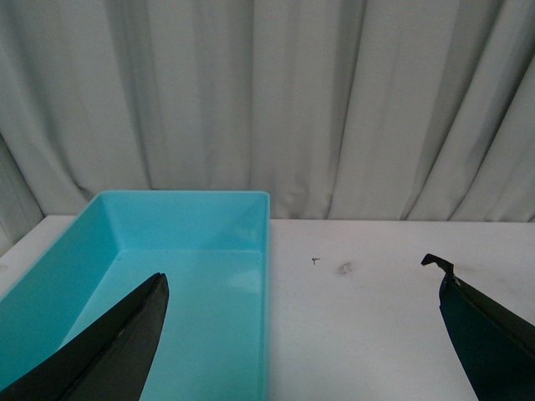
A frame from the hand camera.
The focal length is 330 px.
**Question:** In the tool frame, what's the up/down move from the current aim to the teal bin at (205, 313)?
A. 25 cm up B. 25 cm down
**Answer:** B. 25 cm down

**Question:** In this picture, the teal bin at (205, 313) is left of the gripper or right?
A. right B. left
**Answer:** B. left

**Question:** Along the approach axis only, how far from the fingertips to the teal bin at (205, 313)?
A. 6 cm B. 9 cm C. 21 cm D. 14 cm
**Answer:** C. 21 cm

